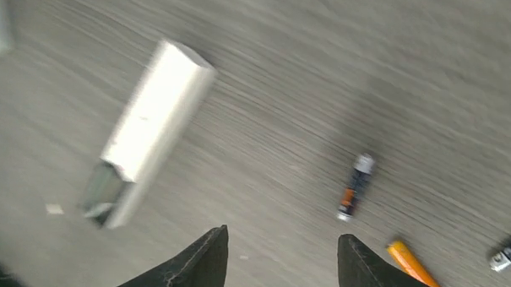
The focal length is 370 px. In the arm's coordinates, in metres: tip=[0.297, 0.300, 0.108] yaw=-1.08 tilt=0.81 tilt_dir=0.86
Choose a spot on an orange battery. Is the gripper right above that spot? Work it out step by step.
Orange battery: pixel (399, 251)
Spot straight below the gripper: (337, 205)
Offset right in the picture ~ 0.041 m
Offset up in the picture ~ -0.024 m
Picture right, in the arm's axes = (cos(yaw), sin(yaw)) = (cos(-1.08), sin(-1.08)) = (0.471, -0.882)
Picture up, in the arm's axes = (-sin(yaw), cos(yaw)) = (0.882, 0.471)
Move = offset right * picture right + offset up * picture up = 0.041 * (0.471, -0.882) + (-0.024) * (0.882, 0.471) = (-0.002, -0.047) m
Target = tip + move = (0.297, 0.300) + (-0.002, -0.047) = (0.295, 0.253) m
Length of the move = sqrt((-0.002)**2 + (-0.047)**2) = 0.047 m
Lined up (within 0.02 m)? 0.047 >= 0.02, so no
